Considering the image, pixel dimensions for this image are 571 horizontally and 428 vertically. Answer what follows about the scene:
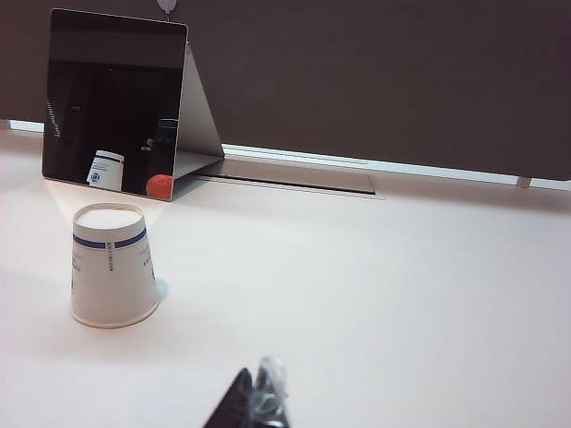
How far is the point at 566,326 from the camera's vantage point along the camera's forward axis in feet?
1.36

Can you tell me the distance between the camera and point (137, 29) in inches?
21.79

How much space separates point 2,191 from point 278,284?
1.310 ft

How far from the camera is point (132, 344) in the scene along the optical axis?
13.23 inches

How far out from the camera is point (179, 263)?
44.6 centimetres

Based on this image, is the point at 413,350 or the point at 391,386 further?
the point at 413,350

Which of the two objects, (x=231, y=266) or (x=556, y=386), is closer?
(x=556, y=386)

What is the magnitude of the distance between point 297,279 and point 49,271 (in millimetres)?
242

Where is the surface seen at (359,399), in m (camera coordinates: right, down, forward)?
(0.054, 0.136, 0.308)

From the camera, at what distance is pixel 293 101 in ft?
2.48

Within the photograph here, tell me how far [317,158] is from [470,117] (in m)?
0.29

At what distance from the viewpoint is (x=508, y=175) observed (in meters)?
0.82

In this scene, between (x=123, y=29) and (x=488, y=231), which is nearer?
(x=123, y=29)

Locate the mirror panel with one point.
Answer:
(112, 102)

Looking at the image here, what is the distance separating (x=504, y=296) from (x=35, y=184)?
24.17 inches

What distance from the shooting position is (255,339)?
35.4 cm

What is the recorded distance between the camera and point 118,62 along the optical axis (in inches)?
22.34

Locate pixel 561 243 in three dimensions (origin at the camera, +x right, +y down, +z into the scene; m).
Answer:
(0.393, 0.043, 0.592)
